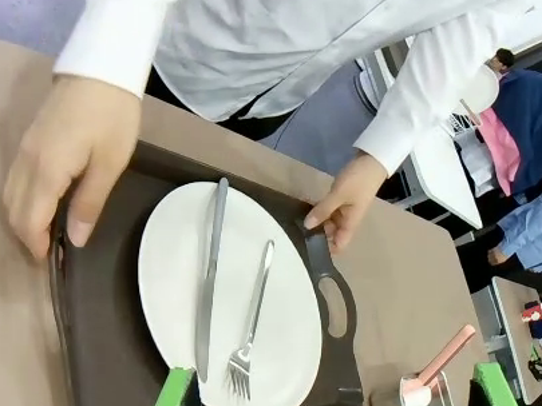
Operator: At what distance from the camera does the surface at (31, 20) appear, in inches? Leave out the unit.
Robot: 58.4
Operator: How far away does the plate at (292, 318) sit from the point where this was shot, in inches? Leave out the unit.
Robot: 21.4
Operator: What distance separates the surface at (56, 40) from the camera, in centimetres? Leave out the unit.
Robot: 154.6
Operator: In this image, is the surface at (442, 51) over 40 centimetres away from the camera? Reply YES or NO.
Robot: YES
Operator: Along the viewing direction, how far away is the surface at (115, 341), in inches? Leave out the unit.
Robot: 14.9
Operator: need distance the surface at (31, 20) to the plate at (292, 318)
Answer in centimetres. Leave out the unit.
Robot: 149.6
